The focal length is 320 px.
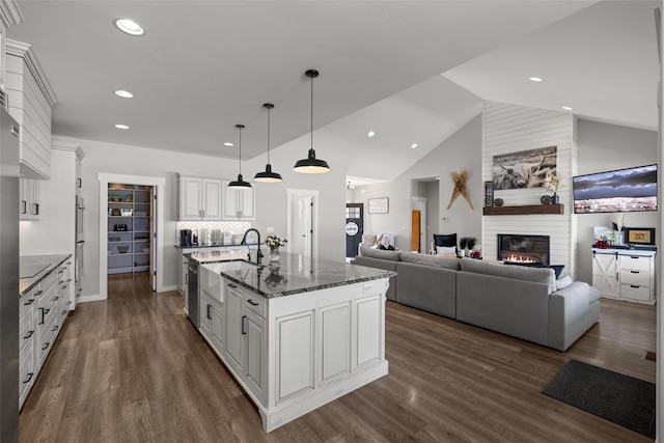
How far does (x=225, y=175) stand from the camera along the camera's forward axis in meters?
6.86

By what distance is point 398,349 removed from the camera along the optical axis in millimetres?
3350

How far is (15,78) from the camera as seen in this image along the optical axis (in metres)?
2.45

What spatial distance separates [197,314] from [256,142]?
3011 millimetres

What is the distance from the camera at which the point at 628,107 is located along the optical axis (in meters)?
4.22

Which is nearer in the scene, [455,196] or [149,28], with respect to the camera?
[149,28]

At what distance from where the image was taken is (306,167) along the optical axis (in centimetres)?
324

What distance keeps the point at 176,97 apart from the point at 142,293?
404 cm

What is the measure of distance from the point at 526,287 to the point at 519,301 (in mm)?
178

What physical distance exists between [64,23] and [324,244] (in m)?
6.76

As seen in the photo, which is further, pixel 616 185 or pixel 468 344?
pixel 616 185

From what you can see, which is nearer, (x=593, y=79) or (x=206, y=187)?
(x=593, y=79)

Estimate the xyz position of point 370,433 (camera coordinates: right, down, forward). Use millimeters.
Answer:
(253, 1377, 2059)

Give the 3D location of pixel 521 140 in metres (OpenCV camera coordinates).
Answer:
(4.45, -1.90, 7.44)

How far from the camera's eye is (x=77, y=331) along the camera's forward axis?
3.88 m

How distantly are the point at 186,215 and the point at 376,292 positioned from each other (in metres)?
4.57

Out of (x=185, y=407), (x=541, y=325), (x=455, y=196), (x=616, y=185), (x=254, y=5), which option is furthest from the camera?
(x=455, y=196)

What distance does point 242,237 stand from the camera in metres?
6.96

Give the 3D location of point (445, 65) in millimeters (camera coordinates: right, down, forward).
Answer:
(969, -1327, 2699)

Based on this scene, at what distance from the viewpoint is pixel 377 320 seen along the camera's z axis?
2762 mm

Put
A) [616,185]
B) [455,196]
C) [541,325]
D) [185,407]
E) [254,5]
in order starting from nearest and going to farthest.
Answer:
[254,5] < [185,407] < [541,325] < [616,185] < [455,196]

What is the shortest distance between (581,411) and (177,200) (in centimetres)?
630

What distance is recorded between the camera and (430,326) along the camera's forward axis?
4.04 meters
